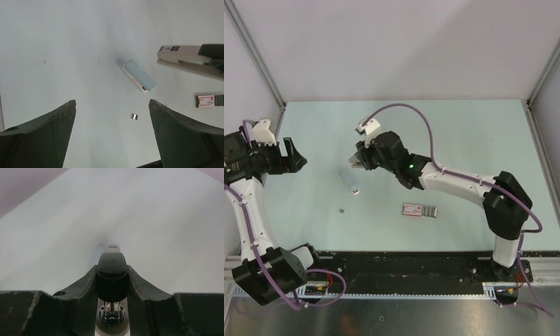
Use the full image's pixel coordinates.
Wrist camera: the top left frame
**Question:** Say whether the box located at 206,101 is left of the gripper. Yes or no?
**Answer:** no

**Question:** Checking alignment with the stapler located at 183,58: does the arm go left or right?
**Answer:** right

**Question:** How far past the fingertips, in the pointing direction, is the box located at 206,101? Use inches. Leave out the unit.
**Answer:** 6.4

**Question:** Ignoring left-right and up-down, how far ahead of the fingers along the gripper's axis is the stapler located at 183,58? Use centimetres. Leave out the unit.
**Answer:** 12.3

